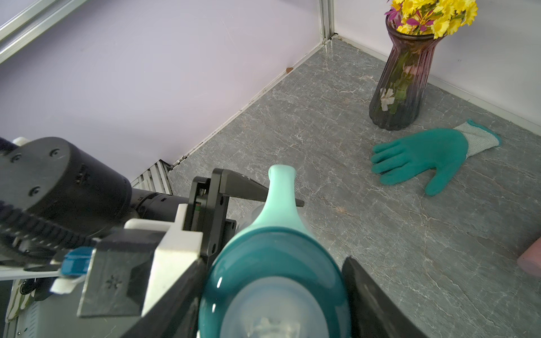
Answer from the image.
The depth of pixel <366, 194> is 39.9 cm.
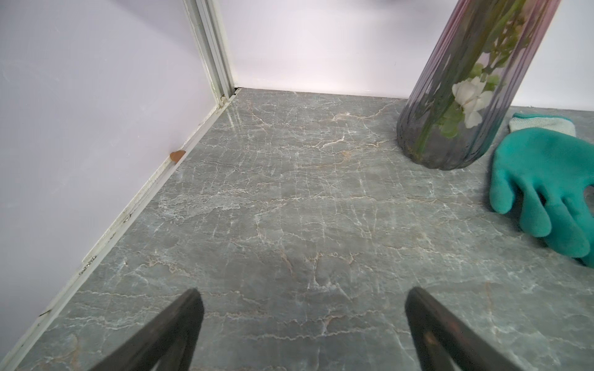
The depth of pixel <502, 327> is 15.2 cm.
